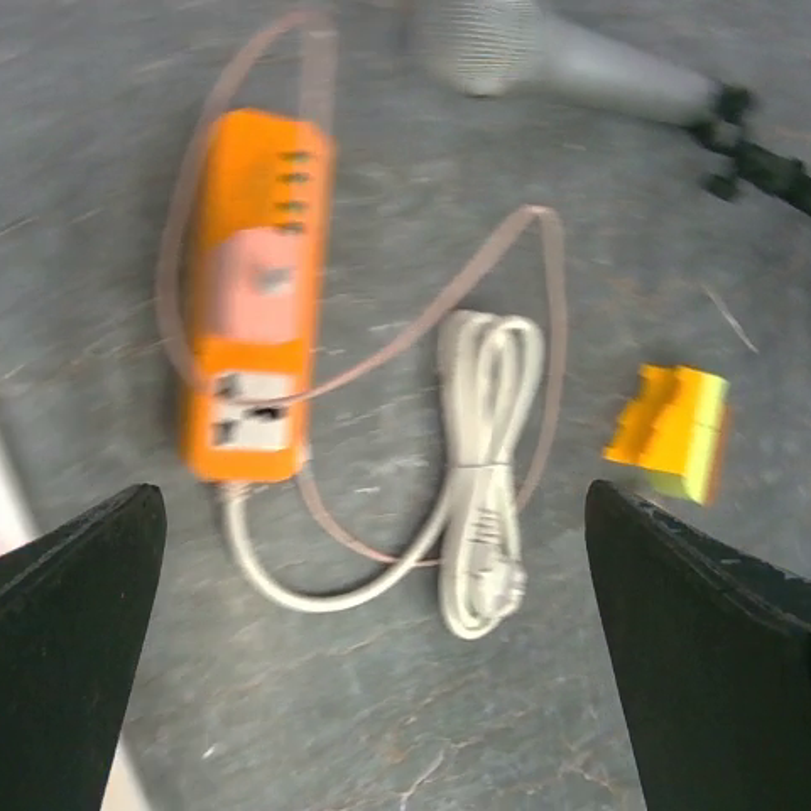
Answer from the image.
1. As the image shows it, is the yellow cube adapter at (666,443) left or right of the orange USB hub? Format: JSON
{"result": "right"}
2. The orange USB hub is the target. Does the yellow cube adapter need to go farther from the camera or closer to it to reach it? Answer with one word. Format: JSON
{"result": "closer"}
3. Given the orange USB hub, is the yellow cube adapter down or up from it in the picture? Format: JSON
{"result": "down"}
